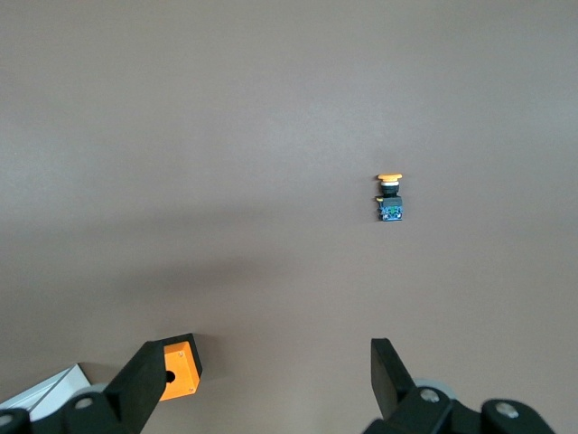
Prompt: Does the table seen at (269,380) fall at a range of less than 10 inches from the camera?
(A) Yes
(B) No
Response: B

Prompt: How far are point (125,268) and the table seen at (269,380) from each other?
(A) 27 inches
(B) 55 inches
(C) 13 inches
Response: C

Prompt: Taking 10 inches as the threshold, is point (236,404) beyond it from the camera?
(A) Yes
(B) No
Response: A

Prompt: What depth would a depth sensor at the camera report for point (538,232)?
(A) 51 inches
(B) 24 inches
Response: B

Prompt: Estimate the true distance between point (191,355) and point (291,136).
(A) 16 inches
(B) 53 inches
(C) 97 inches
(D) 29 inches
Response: A

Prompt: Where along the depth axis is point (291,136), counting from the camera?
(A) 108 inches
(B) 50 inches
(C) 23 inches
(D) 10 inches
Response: C

